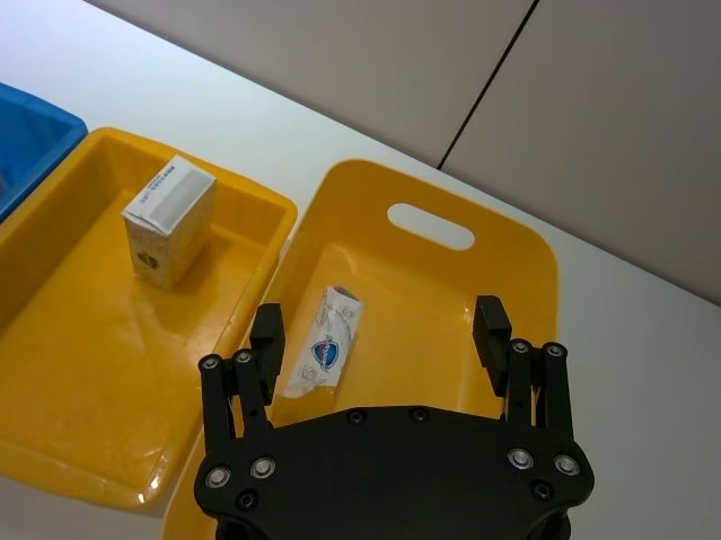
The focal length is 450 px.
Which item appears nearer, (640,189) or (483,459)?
(483,459)

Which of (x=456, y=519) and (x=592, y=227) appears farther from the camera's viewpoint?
(x=592, y=227)

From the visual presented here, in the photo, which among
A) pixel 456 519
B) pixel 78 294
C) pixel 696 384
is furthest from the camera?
pixel 696 384

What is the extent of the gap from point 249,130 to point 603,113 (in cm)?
34.2

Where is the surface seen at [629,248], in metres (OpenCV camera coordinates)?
(0.305, -0.024, 0.500)

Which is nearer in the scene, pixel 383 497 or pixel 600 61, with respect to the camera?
pixel 383 497

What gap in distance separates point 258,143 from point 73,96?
18.5 cm

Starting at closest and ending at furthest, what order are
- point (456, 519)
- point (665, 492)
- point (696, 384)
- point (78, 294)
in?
point (456, 519)
point (78, 294)
point (665, 492)
point (696, 384)

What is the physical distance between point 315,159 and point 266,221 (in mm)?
130

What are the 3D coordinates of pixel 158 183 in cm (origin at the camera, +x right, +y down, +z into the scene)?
(-13.8, -5.9, 30.2)

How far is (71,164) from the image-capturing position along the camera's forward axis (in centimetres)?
33.1

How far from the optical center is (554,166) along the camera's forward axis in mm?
448

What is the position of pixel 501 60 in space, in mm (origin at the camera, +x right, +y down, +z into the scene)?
(125, -186, 389)

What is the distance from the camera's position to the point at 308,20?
43.4cm

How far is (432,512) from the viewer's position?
9.9 centimetres

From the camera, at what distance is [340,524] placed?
0.098m

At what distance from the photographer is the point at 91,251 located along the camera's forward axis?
36.8cm

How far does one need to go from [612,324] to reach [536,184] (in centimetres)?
17.5

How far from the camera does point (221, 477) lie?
109 mm

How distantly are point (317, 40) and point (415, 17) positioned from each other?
0.360 feet

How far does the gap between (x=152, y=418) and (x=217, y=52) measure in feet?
1.323

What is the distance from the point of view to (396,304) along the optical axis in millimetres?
422

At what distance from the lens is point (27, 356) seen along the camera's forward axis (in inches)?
12.62
